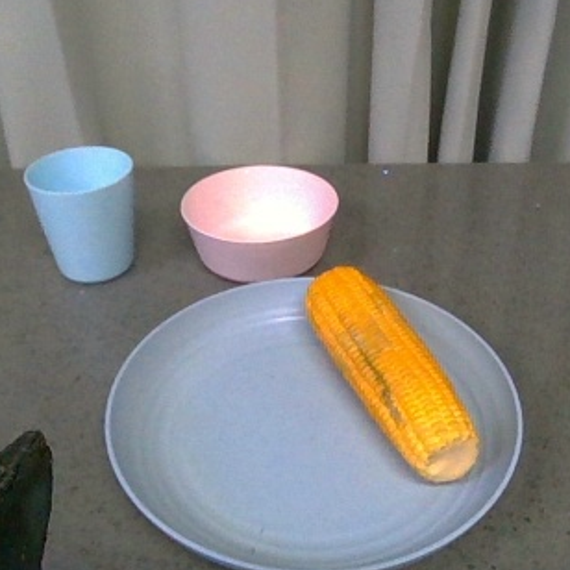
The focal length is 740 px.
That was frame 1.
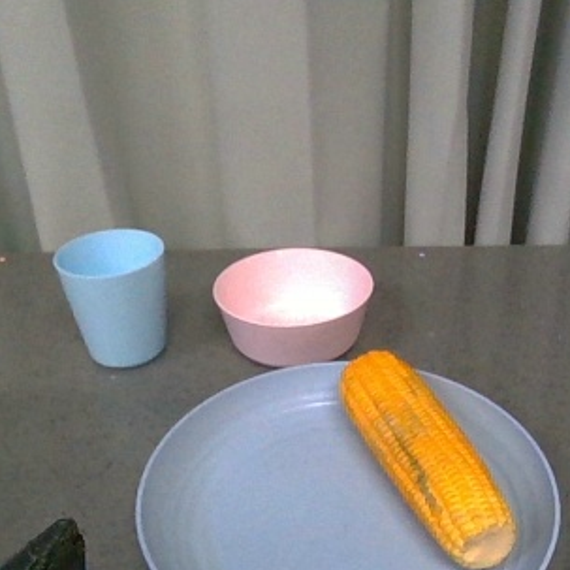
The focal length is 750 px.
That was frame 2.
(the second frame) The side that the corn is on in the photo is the right.
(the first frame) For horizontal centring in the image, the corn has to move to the left.
